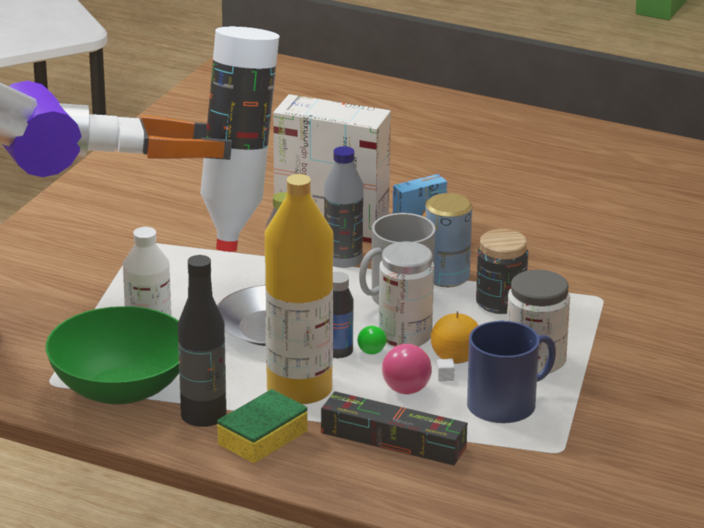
| the box at column 394, row 427 camera depth | 2.92 metres. |
| camera-to-surface at column 598, row 448 distance | 2.95 metres. |
| the ball at column 406, row 369 camera depth | 3.01 metres. |
| lens-to-jar at column 406, row 293 distance | 3.10 metres. |
| the bottle at column 147, row 273 depth estimate | 3.10 metres. |
| range the box at column 394, row 427 to the ball at column 406, row 369 | 0.12 metres. |
| farther from camera (the surface at column 269, row 163 vs the surface at column 309, row 419) | The surface at column 269, row 163. |
| the jar at column 406, row 293 distance from the bottle at column 147, row 273 | 0.35 metres. |
